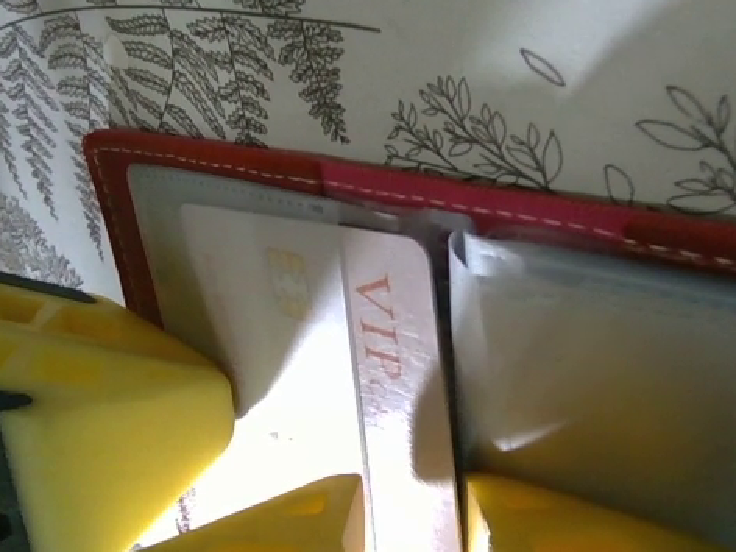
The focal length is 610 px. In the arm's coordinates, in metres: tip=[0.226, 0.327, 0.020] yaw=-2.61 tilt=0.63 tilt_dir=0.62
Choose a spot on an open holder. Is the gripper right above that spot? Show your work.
Open holder: pixel (655, 230)
Where the gripper would land: (432, 484)
Offset right in the picture ~ 0.025 m
Offset up in the picture ~ 0.049 m
Picture right, in the arm's axes = (cos(yaw), sin(yaw)) = (cos(-2.61), sin(-2.61)) = (-0.862, -0.507)
Picture up, in the arm's axes = (-sin(yaw), cos(yaw)) = (0.507, -0.862)
Move = offset right * picture right + offset up * picture up = 0.025 * (-0.862, -0.507) + 0.049 * (0.507, -0.862) = (0.003, -0.055) m
New position = tip + move = (0.226, 0.327) + (0.003, -0.055) = (0.229, 0.272) m
Length of the move = sqrt(0.003**2 + (-0.055)**2) = 0.055 m
Lined up (within 0.02 m)? 0.055 >= 0.02, so no
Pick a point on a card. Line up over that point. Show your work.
Card: pixel (298, 317)
Where the gripper would land: (432, 484)
Offset right in the picture ~ -0.025 m
Offset up in the picture ~ 0.023 m
Picture right, in the arm's axes = (cos(yaw), sin(yaw)) = (cos(-2.61), sin(-2.61)) = (-0.862, -0.507)
Picture up, in the arm's axes = (-sin(yaw), cos(yaw)) = (0.507, -0.862)
Move = offset right * picture right + offset up * picture up = -0.025 * (-0.862, -0.507) + 0.023 * (0.507, -0.862) = (0.033, -0.007) m
New position = tip + move = (0.226, 0.327) + (0.033, -0.007) = (0.259, 0.320) m
Length of the move = sqrt(0.033**2 + (-0.007)**2) = 0.034 m
Lined up already (within 0.02 m)? 0.034 >= 0.02, so no
